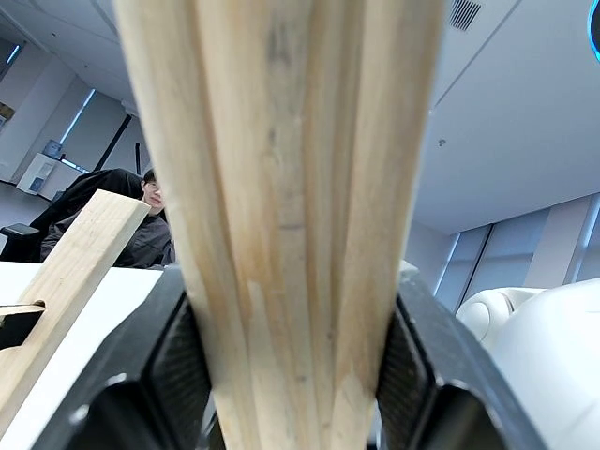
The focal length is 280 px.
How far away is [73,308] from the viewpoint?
201 mm

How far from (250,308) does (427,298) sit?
0.136 ft

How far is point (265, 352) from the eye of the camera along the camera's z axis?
0.073 m

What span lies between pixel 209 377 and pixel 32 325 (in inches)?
7.56

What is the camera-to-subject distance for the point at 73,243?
269 millimetres

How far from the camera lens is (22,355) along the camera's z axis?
0.625ft

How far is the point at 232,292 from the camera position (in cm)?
6.8

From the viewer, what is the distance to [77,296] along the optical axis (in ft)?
0.667

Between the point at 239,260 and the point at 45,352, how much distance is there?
0.204 m

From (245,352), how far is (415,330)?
0.039 metres

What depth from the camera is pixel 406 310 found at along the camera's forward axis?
0.065 metres

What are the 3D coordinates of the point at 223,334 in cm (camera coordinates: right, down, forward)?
(-1.8, 2.2, 6.7)

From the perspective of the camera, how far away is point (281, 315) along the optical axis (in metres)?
0.069

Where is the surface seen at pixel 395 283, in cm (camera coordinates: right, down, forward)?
(2.0, 0.9, 6.0)

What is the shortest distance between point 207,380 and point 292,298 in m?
0.028

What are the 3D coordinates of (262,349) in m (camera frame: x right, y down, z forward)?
(-0.009, 0.028, 0.073)

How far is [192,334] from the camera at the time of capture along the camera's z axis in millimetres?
67
